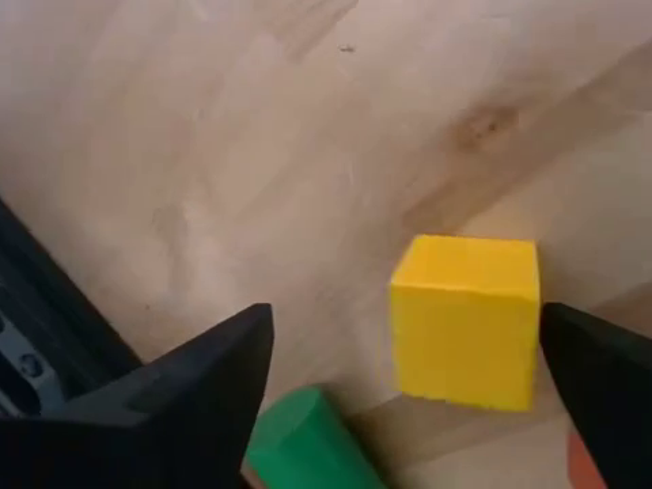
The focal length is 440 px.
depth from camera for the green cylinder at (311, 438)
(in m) 0.129m
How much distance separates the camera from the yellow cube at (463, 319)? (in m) 0.087m
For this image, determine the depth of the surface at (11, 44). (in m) 0.148m
